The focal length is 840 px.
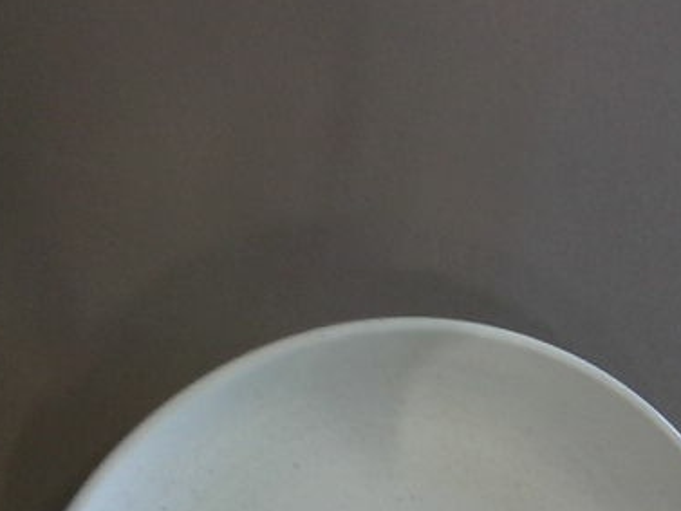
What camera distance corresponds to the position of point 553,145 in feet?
0.837

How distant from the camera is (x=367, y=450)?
0.236 m

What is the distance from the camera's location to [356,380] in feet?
0.766

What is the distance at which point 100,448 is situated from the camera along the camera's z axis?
0.234 metres

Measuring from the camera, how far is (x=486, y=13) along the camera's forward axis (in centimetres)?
25.5

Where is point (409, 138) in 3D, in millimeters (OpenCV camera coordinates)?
(20, -35, 250)

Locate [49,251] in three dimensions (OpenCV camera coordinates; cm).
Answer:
(-8.1, -0.1, 23.6)

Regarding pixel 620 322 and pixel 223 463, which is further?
pixel 620 322

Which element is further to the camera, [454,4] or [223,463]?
[454,4]

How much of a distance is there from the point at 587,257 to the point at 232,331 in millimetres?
109

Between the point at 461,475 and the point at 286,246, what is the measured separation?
8.3cm

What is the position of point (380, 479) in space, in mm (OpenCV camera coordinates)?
(11, 64, 236)

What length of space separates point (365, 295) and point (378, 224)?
21 mm

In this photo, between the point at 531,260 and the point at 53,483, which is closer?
the point at 53,483

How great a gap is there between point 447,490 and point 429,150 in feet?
0.326

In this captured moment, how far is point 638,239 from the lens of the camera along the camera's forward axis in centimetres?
25.7

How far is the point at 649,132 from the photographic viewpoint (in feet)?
0.849

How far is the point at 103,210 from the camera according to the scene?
238 mm

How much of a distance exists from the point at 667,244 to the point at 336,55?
0.116m

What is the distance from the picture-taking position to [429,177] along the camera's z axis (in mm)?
250

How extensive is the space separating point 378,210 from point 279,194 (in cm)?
2.9
